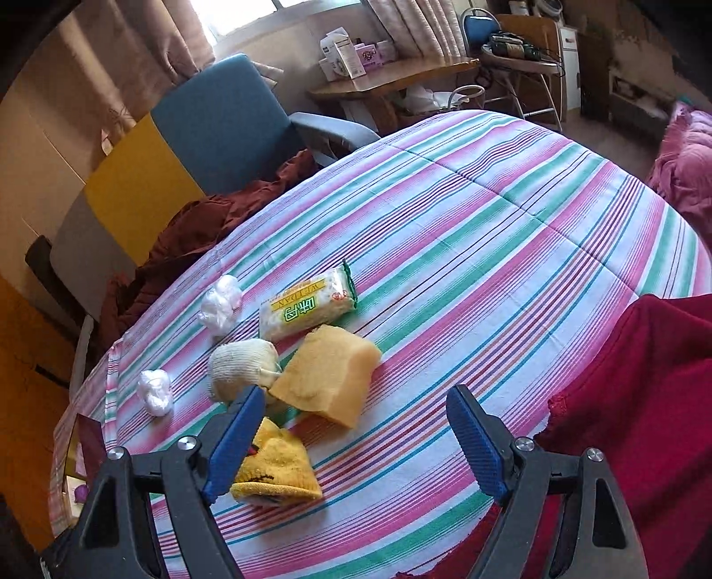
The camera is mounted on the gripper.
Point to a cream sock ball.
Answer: [240, 370]
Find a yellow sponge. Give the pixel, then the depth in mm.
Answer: [328, 377], 179 mm
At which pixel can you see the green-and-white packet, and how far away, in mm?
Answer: [307, 308], 239 mm
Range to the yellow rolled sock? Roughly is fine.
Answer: It's roughly 154 mm from the lens.
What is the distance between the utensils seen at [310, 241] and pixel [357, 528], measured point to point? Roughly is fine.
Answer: I don't see any utensils in this image.
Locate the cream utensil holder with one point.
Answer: I can't find the cream utensil holder in this picture.
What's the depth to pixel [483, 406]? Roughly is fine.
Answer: About 162 mm from the camera.
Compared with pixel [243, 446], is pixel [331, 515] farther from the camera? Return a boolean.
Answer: true
